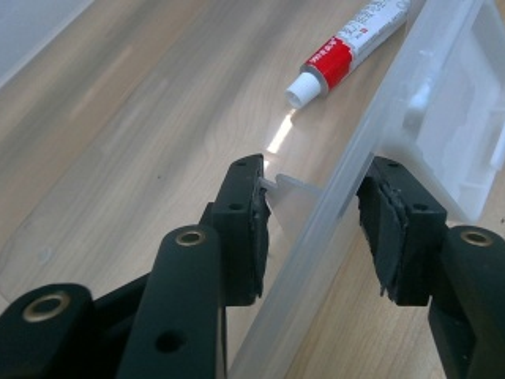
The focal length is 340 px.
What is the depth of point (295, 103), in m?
0.196
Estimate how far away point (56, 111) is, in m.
0.235
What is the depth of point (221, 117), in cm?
21.4
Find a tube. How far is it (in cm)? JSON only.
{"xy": [343, 52], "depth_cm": 19.5}
